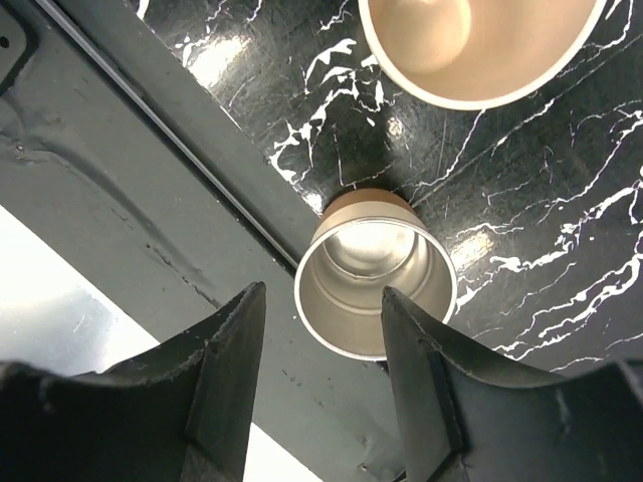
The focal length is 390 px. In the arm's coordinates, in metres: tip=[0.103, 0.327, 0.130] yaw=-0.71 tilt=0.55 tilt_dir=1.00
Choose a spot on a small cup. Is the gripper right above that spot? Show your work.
Small cup: at (372, 245)
Where the gripper would land: (337, 216)
Error right in the picture: about 0.023 m
Error up in the picture: about -0.021 m
Picture right, in the arm's axes = (cos(yaw), sin(yaw)) = (cos(-0.71), sin(-0.71)) = (0.758, -0.652)
Picture up, in the arm's axes = (-sin(yaw), cos(yaw)) = (0.652, 0.758)
Move = error right * picture right + error up * picture up = 0.023 * (0.758, -0.652) + (-0.021) * (0.652, 0.758) = (0.004, -0.031) m
Target = tip + move = (0.103, 0.327) + (0.004, -0.031) = (0.107, 0.296) m
Distance to move = sqrt(0.004^2 + (-0.031)^2) = 0.031 m
Lined up (within 0.02 m)? 0.031 >= 0.02, so no
